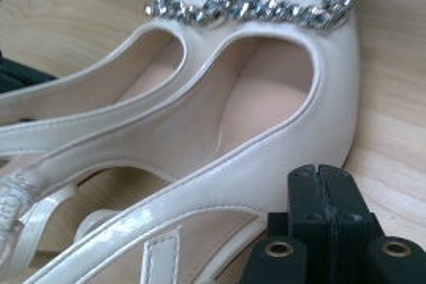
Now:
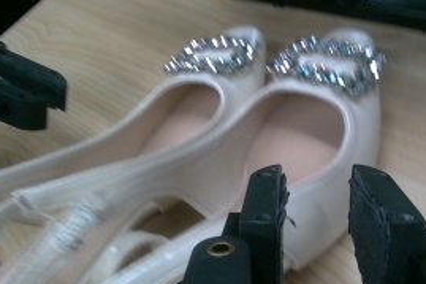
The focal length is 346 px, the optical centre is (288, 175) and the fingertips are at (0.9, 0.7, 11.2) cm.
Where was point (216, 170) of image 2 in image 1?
[183, 134]
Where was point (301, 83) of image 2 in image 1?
[262, 24]
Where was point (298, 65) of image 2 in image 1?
[259, 6]
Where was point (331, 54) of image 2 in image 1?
out of view
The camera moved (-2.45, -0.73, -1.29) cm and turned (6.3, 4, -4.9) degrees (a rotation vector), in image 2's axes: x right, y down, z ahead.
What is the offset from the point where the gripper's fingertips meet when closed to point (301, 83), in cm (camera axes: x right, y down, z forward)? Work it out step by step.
Same point in image 1: (262, 24)
Lens distortion: small
Corrected for the turn = (262, 24) rotated by (-6.3, -4, 4.9) degrees = (250, 64)
Parallax in x = 250 - 301 = -51 px
Pixels from centre = 250 - 288 = -38 px
Depth = (focal length * move right - pixels from centre * move ahead) / parallax = (346 * (-2.45) - (-38) * (-1.29)) / (-51) = (-847.7 - 49.02) / (-51) = -896.72 / (-51) = 17.6 cm
Right of the camera = (x - centre x) * depth / focal length = (301 - 288) * 17.6 / 346 = 0.7 cm
Down from the camera = (y - centre y) * depth / focal length = (83 - 175) * 17.6 / 346 = -4.7 cm
Offset = (right, down, depth) - fingertips = (0.7, -4.7, 17.6) - (0.9, 0.7, 11.2) = (-0.2, -5.4, 6.4) cm
Between the fingers? no
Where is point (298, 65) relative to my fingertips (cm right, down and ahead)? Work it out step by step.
Same point in image 1: (259, 6)
Lens distortion: small
Corrected for the turn = (259, 6) rotated by (-6.3, -4, 4.9) degrees = (249, 47)
Parallax in x = 249 - 298 = -49 px
Pixels from centre = 249 - 288 = -39 px
Depth = (focal length * move right - pixels from centre * move ahead) / parallax = (346 * (-2.45) - (-39) * (-1.29)) / (-49) = (-847.7 - 50.31) / (-49) = -898.01 / (-49) = 18.3 cm
Right of the camera = (x - centre x) * depth / focal length = (298 - 288) * 18.3 / 346 = 0.5 cm
Down from the camera = (y - centre y) * depth / focal length = (65 - 175) * 18.3 / 346 = -5.8 cm
Offset = (right, down, depth) - fingertips = (0.5, -5.8, 18.3) - (0.9, 0.7, 11.2) = (-0.4, -6.5, 7.1) cm
Between the fingers? no
